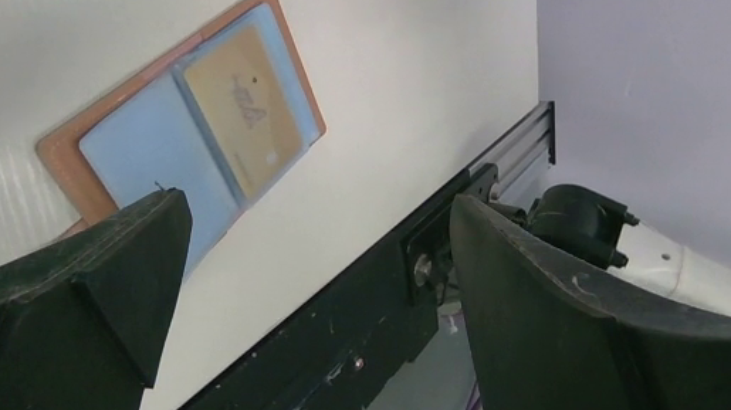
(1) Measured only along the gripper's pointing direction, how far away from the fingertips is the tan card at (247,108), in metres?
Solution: Estimated 0.131 metres.
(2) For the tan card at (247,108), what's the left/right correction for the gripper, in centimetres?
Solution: I'd say 4.7 centimetres left.
